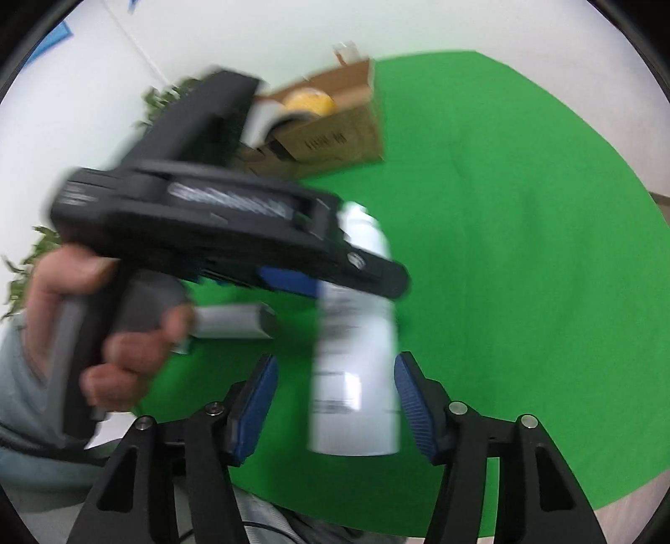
### Work out how far the cardboard box at (335, 126) is from the camera's viewpoint. [inches] Just the number.
9.2

### From the camera, how far is the surface at (288, 357)? [inches] Just the number.
8.6

### farther from camera: the surface at (345, 69) or the surface at (256, 139)?
surface at (345, 69)

